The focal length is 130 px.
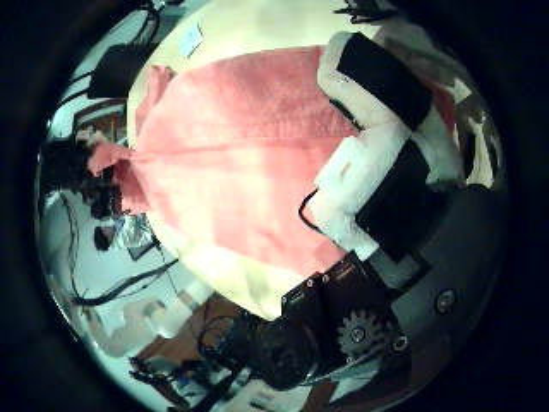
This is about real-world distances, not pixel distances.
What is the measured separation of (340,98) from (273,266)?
19.6 centimetres

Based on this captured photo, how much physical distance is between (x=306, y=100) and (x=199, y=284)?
1.933ft

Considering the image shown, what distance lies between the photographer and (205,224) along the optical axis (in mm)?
209

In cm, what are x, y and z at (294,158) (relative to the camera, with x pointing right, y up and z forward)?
(1.9, 3.5, 10.1)

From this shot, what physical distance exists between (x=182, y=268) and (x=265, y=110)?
233.0 centimetres

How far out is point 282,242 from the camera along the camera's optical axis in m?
0.145

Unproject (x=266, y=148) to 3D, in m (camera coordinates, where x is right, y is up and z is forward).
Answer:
(-0.003, 0.047, 0.107)

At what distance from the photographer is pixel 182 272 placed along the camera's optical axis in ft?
5.165

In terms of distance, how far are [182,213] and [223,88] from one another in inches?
9.55

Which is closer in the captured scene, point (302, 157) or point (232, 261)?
point (302, 157)

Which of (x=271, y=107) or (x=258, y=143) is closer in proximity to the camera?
(x=271, y=107)

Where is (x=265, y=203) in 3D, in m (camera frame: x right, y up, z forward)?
(-0.006, -0.001, 0.132)

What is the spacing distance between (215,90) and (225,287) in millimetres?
421

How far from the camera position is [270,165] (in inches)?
4.44

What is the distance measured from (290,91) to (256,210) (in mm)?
115

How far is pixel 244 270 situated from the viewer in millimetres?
211

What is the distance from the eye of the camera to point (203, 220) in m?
0.207

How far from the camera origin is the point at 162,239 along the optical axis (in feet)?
1.660

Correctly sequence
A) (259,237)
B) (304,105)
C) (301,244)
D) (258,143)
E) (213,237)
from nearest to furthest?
(304,105), (258,143), (301,244), (259,237), (213,237)

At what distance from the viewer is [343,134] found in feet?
0.250

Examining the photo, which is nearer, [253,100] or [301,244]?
[253,100]

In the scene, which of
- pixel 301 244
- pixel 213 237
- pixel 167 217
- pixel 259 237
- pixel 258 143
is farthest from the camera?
pixel 167 217

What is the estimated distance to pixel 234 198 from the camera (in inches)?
5.89
